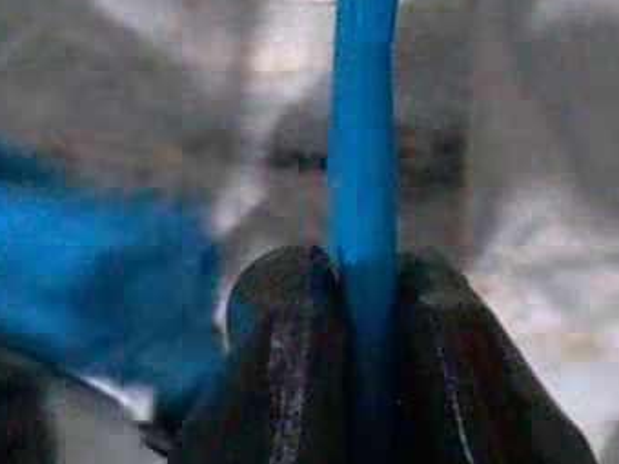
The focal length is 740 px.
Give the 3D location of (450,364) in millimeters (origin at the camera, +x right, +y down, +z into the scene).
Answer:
(13, 12, 68)

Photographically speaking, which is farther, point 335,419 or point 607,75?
point 607,75

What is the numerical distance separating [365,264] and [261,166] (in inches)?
23.45

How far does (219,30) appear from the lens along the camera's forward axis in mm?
704

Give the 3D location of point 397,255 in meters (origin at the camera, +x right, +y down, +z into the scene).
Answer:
(0.010, 0.003, 0.085)

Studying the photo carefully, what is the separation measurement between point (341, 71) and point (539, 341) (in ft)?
1.89

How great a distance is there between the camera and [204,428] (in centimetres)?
6.3

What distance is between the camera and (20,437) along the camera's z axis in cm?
34.1

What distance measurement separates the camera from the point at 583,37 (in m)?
0.65

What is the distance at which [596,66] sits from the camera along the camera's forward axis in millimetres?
646

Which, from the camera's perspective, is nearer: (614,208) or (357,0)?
(357,0)

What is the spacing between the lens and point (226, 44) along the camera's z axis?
700mm

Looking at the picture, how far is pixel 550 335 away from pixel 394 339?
0.58 m

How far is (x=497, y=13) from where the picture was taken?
26.30 inches

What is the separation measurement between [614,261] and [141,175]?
1.402ft

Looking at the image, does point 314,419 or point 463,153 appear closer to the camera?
point 314,419

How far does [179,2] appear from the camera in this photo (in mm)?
722
